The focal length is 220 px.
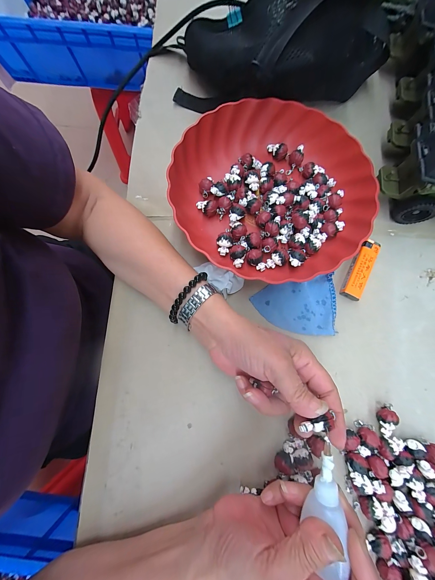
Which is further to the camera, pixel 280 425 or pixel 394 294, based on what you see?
pixel 394 294

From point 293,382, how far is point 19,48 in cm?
97.4

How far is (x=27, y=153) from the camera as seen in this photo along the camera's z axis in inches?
6.70

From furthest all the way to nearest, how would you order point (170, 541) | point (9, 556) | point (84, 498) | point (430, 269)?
point (9, 556) > point (430, 269) > point (84, 498) > point (170, 541)

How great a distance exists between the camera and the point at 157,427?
250 millimetres

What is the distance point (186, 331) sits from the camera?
0.27m

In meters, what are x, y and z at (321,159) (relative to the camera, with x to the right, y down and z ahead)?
(0.147, -0.185, 0.309)

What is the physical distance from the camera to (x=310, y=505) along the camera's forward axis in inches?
6.57

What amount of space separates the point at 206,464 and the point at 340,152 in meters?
0.42

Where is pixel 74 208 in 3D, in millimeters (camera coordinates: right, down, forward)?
(-147, -84, 225)

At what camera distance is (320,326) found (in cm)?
26.7

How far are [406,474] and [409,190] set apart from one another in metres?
0.32

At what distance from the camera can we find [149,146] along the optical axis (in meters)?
0.33

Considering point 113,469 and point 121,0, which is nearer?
point 113,469

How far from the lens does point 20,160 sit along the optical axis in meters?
0.17

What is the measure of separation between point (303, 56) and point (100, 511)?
22.15 inches

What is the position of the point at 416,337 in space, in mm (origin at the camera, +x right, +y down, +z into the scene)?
(253, 61, 277)

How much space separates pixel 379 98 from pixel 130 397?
0.57m

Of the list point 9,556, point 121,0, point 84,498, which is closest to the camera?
point 84,498

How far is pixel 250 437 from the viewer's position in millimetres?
251

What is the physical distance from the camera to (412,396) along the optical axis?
264 millimetres

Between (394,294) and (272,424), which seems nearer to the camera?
(272,424)

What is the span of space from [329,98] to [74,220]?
1.328 feet
